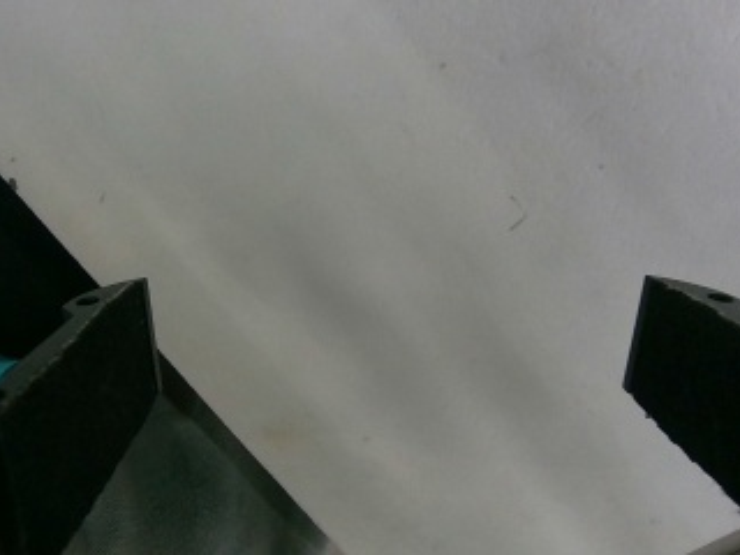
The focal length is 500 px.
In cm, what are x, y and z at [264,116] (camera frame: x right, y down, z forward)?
(-2.6, -3.9, 12.1)

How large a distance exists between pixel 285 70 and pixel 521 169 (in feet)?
0.20

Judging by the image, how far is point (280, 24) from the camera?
0.382ft

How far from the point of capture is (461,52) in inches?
4.58

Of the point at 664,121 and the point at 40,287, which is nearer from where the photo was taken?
the point at 664,121

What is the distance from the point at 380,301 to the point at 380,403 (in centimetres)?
2.8

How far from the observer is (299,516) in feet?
0.49

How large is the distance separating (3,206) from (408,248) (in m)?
0.11

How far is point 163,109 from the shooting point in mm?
121

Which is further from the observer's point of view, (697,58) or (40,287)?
(40,287)

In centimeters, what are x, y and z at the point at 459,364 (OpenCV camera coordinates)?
(2.3, 2.3, 13.2)

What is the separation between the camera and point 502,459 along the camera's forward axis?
0.452 ft

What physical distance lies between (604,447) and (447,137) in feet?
0.30

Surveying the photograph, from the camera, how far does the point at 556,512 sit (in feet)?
0.46

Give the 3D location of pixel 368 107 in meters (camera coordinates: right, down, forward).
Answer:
(0.000, -0.040, 0.120)

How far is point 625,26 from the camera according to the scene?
0.11 m

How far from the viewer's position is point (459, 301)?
0.13 metres

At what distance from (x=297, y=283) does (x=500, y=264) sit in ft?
0.17

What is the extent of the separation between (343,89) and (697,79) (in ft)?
0.26

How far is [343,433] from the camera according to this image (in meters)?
0.14
